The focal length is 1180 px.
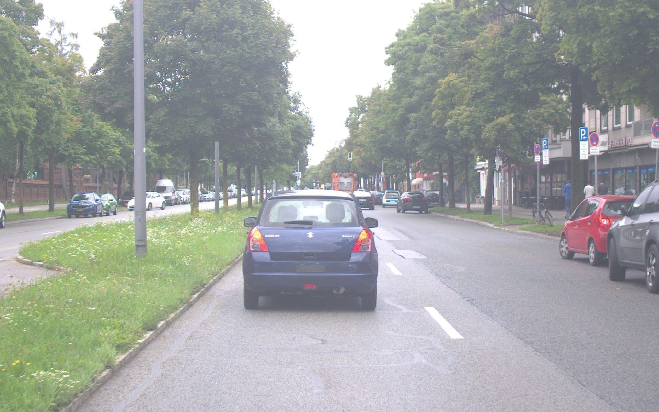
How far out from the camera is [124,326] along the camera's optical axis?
34.6ft

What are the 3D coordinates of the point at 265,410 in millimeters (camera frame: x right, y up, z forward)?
(-421, -1409, 8015)

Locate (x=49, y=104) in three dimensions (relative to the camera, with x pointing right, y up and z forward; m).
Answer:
(-13.89, 4.81, 58.76)

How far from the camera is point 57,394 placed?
741 cm

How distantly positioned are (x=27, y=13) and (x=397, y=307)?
51.6m

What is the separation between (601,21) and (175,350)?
14657mm

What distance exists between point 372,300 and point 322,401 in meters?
5.46

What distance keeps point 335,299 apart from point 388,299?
1.98 metres

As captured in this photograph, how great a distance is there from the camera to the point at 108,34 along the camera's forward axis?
4139 centimetres

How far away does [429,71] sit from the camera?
7536 centimetres

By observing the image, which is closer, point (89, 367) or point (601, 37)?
point (89, 367)

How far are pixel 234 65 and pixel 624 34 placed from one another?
68.9 feet

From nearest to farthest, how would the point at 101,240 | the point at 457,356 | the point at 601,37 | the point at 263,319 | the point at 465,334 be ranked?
the point at 457,356, the point at 465,334, the point at 263,319, the point at 601,37, the point at 101,240

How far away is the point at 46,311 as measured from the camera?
10.3 metres

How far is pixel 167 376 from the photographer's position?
9419 mm

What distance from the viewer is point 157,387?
8.96 m

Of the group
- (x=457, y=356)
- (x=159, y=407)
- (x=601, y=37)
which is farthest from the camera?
(x=601, y=37)

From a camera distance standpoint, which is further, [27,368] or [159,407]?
[159,407]

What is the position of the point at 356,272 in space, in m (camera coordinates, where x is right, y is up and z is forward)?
(0.34, -0.82, 13.70)

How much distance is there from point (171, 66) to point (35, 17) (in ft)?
91.1

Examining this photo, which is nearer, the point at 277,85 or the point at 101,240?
the point at 101,240

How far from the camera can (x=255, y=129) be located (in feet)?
141

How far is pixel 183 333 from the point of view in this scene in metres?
12.3
